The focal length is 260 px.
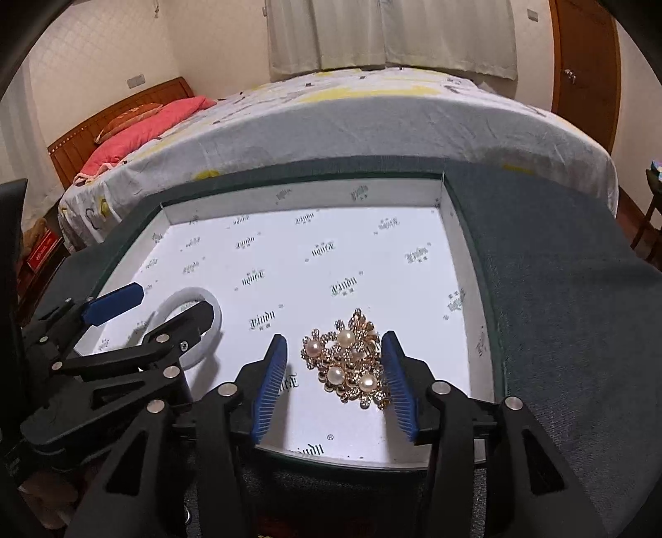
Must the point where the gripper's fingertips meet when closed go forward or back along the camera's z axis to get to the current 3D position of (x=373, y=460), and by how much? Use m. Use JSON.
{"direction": "back", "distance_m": 0.032}

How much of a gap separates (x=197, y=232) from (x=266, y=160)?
0.22 metres

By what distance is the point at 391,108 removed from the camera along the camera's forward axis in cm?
31.2

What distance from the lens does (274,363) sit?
10.0 cm

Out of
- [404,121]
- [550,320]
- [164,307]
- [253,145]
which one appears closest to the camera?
[550,320]

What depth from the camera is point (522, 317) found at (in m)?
0.13

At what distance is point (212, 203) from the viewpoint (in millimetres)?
251

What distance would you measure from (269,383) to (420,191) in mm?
194

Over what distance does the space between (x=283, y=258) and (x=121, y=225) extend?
1.460ft

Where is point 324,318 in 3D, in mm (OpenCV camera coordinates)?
(-6, 25, 157)

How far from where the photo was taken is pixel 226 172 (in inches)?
16.91

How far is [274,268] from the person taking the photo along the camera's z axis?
0.634 ft

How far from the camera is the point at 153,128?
874 mm

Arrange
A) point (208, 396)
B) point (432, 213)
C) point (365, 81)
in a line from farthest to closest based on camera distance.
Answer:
point (365, 81), point (432, 213), point (208, 396)

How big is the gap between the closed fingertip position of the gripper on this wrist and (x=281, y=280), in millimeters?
76

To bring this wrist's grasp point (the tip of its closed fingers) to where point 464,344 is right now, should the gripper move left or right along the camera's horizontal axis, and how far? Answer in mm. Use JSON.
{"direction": "right", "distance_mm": 73}

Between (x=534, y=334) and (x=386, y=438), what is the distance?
0.369 feet

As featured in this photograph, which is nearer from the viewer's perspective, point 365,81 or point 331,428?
point 331,428

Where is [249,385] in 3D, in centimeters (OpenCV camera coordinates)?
(-3.0, 3.8, 8.0)

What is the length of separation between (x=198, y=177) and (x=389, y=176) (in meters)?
0.43

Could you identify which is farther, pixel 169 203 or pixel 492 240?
pixel 169 203

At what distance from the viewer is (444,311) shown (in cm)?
14.5

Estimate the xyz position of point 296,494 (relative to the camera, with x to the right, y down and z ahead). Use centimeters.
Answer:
(-1.9, 10.7, 9.0)

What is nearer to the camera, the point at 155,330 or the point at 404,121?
the point at 155,330

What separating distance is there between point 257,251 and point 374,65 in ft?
5.42

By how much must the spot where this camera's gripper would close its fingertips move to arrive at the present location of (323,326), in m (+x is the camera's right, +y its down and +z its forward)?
(-0.008, -0.006, 0.024)

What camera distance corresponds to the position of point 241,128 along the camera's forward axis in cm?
38.4
